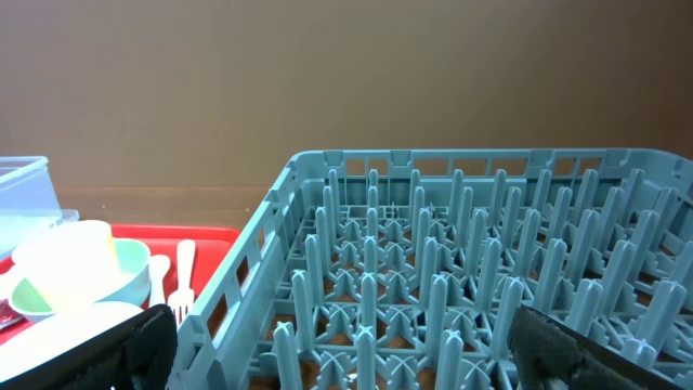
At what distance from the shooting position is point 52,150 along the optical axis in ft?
2.151

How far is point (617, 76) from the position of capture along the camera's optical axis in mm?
530

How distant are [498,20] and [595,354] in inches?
21.99

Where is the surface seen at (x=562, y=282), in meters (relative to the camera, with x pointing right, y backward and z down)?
(0.220, -0.350, 0.089)

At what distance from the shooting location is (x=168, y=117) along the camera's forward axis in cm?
61.1

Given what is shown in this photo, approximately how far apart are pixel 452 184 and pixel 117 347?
439 millimetres

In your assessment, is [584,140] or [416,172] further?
[584,140]

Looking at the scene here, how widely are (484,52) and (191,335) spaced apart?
534mm

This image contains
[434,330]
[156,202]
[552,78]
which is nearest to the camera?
[434,330]

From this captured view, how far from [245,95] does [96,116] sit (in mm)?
279

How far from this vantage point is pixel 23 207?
1.574 feet

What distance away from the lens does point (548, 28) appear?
51.1cm

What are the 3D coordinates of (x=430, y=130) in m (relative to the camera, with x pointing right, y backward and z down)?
(0.145, -0.586, -0.106)

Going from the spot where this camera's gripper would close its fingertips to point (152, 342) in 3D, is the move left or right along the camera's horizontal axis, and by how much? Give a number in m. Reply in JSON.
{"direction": "left", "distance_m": 0.045}

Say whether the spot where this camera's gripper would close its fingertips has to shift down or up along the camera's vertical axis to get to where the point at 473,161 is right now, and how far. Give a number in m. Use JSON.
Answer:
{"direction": "up", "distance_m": 0.080}

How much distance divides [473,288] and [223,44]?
50.4cm

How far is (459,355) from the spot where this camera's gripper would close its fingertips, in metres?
0.183

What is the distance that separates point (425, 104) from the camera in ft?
1.866

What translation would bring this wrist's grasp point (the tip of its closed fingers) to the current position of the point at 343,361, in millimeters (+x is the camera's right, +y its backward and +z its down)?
(1, -193, 102)

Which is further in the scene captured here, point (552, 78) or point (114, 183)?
point (114, 183)

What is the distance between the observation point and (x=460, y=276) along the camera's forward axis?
38.7cm

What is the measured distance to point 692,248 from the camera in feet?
1.128

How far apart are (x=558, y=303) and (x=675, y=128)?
43.3cm

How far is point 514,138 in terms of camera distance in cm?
58.1

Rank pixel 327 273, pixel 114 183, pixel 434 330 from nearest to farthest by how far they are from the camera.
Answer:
pixel 434 330, pixel 327 273, pixel 114 183

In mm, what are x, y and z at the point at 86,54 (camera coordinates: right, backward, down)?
(-427, -578, -231)

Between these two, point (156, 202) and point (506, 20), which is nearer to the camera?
point (506, 20)
